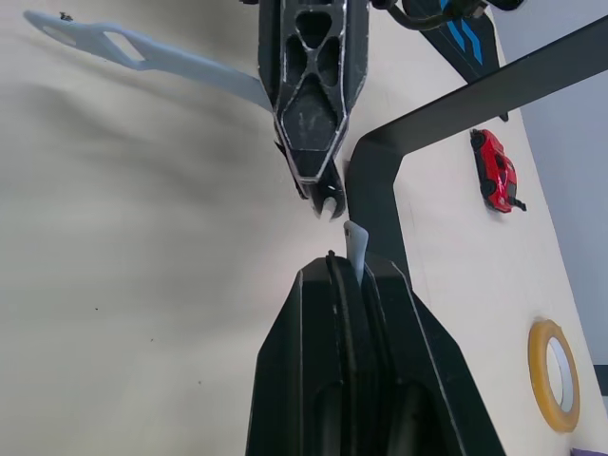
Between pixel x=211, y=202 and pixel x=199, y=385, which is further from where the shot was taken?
Pixel x=211, y=202
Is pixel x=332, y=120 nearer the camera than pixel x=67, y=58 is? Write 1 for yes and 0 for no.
1
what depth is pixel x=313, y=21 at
8.8 centimeters
